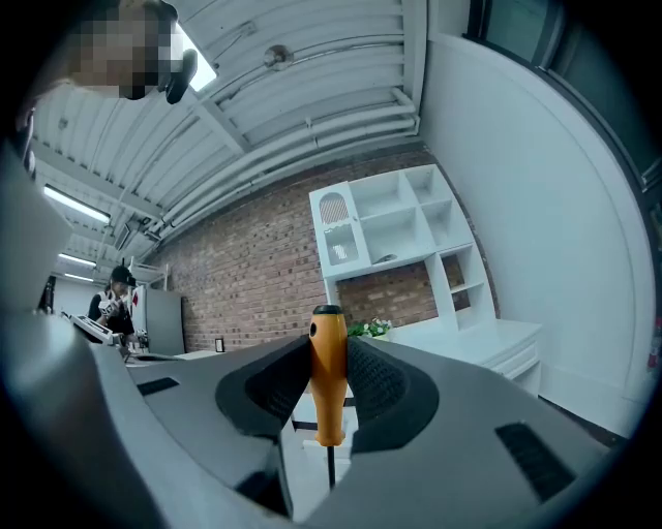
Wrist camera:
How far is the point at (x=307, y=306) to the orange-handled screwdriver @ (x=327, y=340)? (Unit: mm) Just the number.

1222

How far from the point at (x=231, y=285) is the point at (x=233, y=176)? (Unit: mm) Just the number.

1226

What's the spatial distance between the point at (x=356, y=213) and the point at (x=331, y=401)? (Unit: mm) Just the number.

1011

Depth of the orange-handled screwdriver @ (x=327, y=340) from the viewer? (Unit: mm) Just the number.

98

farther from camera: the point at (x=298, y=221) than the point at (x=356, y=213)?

Yes

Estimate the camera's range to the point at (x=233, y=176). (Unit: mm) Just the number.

1470

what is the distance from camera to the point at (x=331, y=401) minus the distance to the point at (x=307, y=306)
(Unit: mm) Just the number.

-1169

